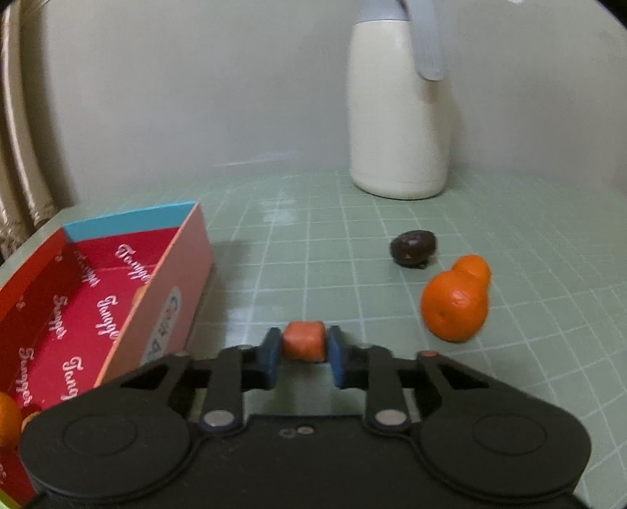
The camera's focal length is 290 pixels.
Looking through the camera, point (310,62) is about 0.355 m away.
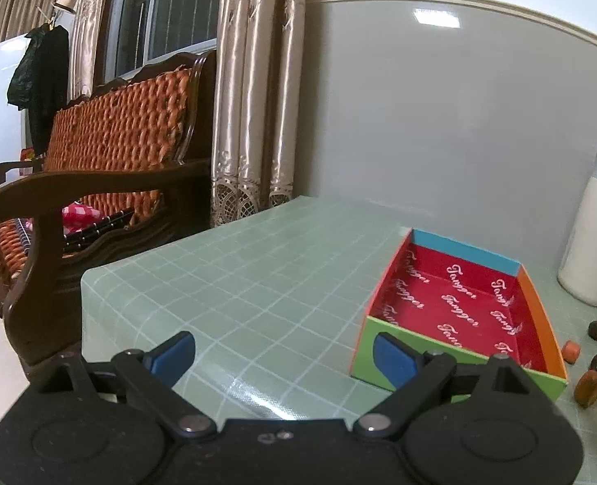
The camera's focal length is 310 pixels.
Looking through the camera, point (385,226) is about 0.571 m away.
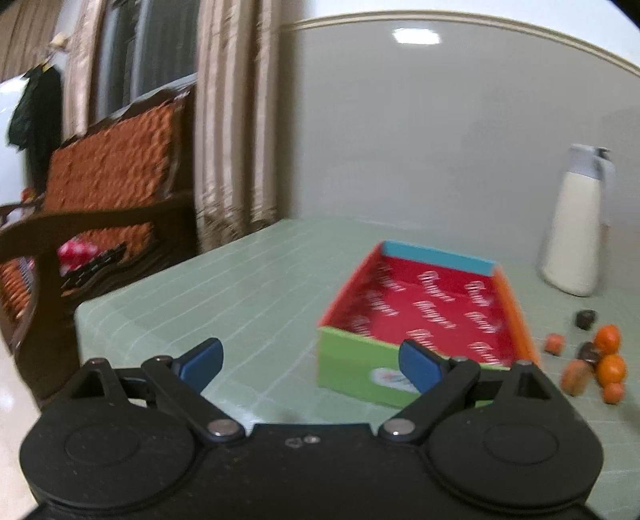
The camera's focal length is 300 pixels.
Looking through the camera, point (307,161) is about 0.702 m away.
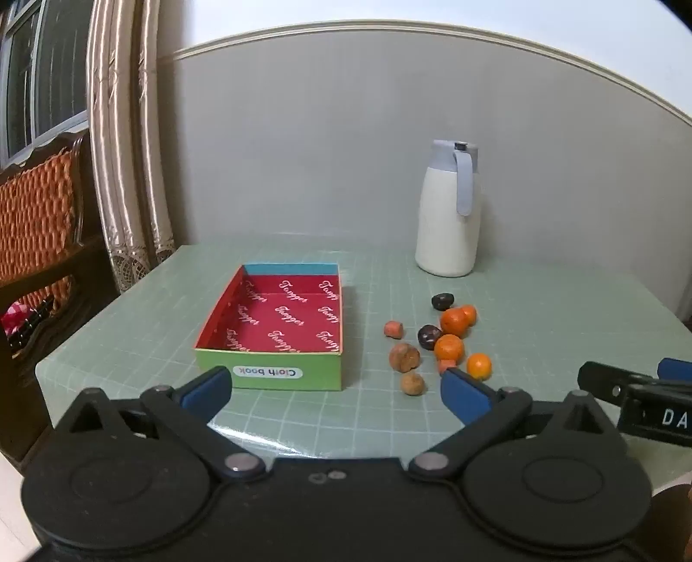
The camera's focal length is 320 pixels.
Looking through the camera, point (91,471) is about 0.044 m away.
